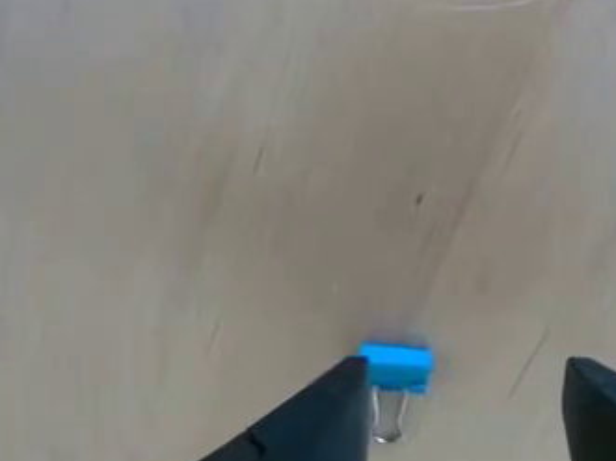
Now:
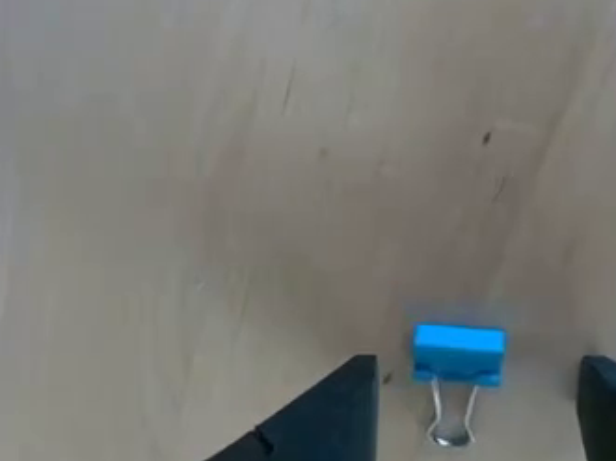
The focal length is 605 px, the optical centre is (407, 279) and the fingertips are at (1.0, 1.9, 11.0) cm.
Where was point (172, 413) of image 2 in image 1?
[145, 422]
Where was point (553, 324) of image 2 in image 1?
[468, 340]
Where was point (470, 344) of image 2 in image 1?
[403, 360]
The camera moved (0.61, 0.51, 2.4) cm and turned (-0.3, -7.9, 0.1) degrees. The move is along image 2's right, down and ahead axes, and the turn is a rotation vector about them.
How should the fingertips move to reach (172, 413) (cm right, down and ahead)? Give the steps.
In image 1: (145, 422)
Lens distortion: small
Corrected for the turn = (145, 422) rotated by (0.3, 7.9, -0.1) degrees = (240, 412)
Disparity in x = 240 - 172 = 68 px
Pixels from centre = 240 - 407 = -167 px
Depth = (focal length · move right - pixels from centre · move ahead) / disparity = (605 · 0.61 - (-167) · 2.4) / 68 = (369.05 - (-400.8)) / 68 = 769.85 / 68 = 11.3 cm
Right of the camera = (x - centre x) · depth / focal length = (172 - 407) · 11.3 / 605 = -4.4 cm
Down from the camera = (y - centre y) · depth / focal length = (413 - 279) · 11.3 / 605 = 2.5 cm
Offset = (right, down, depth) - fingertips = (-4.4, 2.5, 11.3) - (1.0, 1.9, 11.0) = (-5.4, 0.6, 0.3) cm
Would the fingertips close on that exact spot? no
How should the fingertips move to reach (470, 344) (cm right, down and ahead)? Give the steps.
In image 1: (403, 360)
Lens distortion: small
Corrected for the turn = (403, 360) rotated by (0.3, 7.9, -0.1) degrees = (487, 357)
Disparity in x = 487 - 470 = 17 px
Pixels from centre = 487 - 407 = 80 px
Depth = (focal length · move right - pixels from centre · move ahead) / disparity = (605 · 0.61 - 80 · 2.4) / 17 = (369.05 - 192) / 17 = 177.05 / 17 = 10.4 cm
Right of the camera = (x - centre x) · depth / focal length = (470 - 407) · 10.4 / 605 = 1.1 cm
Down from the camera = (y - centre y) · depth / focal length = (344 - 279) · 10.4 / 605 = 1.1 cm
Offset = (right, down, depth) - fingertips = (1.1, 1.1, 10.4) - (1.0, 1.9, 11.0) = (0.1, -0.8, -0.6) cm
Would the fingertips close on that exact spot? yes
